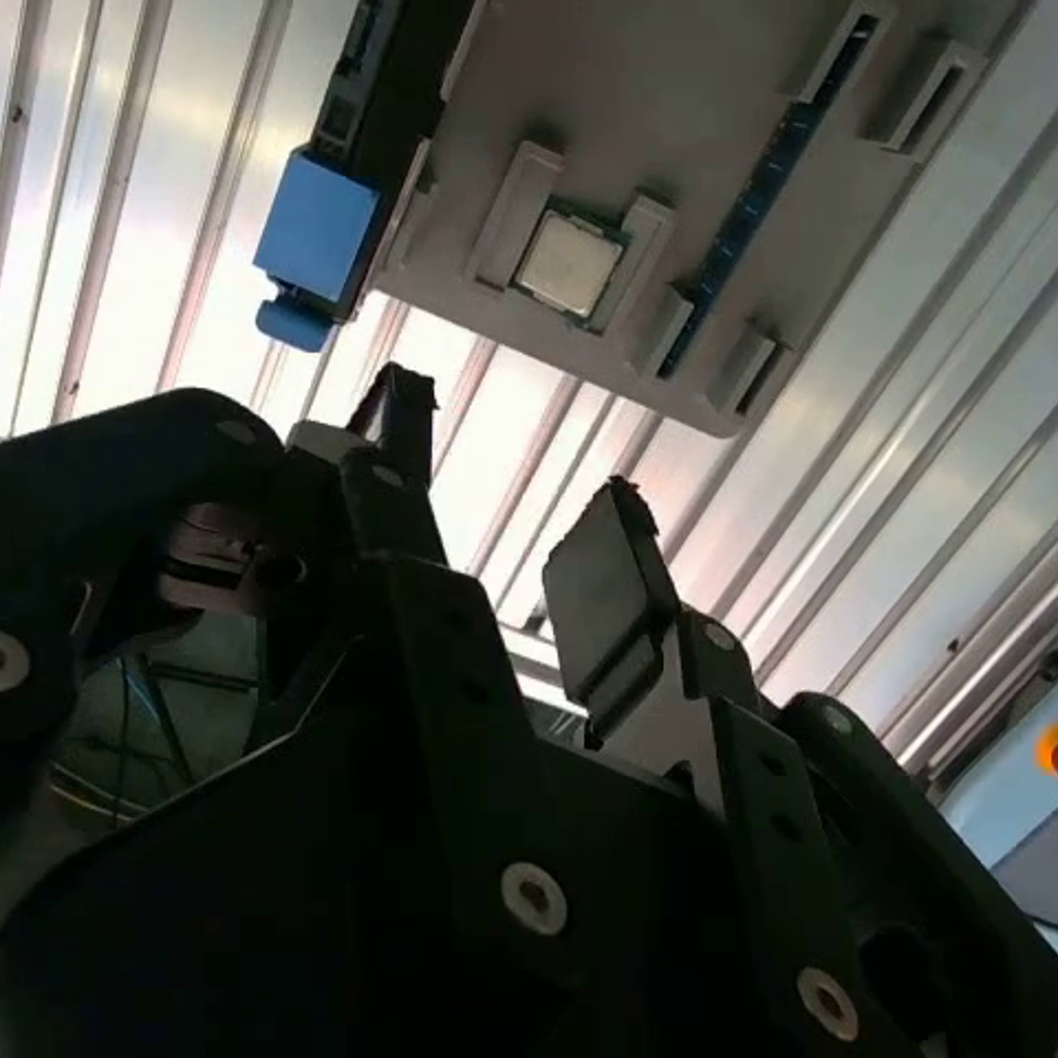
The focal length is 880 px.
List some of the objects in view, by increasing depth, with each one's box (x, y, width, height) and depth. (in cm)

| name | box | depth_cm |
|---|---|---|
| blue plastic block | [256, 152, 123, 150] | 19.0 |
| blue plastic block | [256, 295, 77, 58] | 19.8 |

